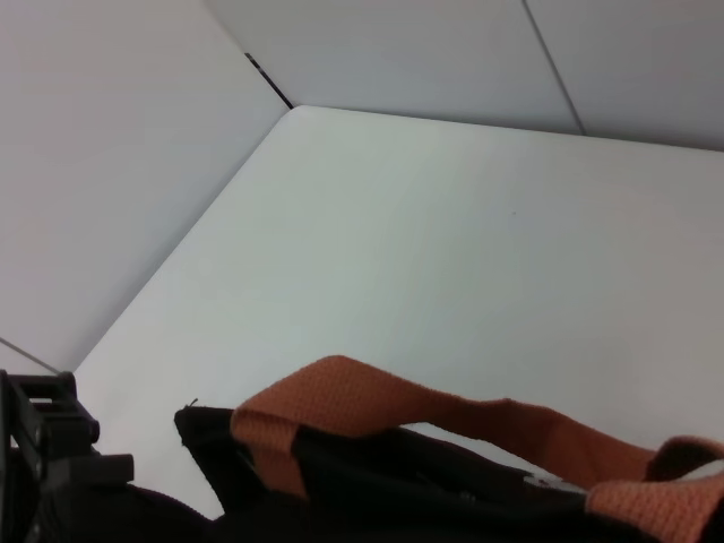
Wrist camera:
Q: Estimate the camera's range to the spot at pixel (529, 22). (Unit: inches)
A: Approximately 17.9 in.
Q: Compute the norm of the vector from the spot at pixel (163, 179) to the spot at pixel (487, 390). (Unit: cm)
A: Approximately 47.5 cm.
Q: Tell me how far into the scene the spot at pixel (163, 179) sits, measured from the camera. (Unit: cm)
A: Approximately 76.2 cm.
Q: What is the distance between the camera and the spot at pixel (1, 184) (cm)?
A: Approximately 65.9 cm.
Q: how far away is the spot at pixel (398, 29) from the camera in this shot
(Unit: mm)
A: Approximately 552 mm.
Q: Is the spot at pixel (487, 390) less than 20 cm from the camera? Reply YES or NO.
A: NO.
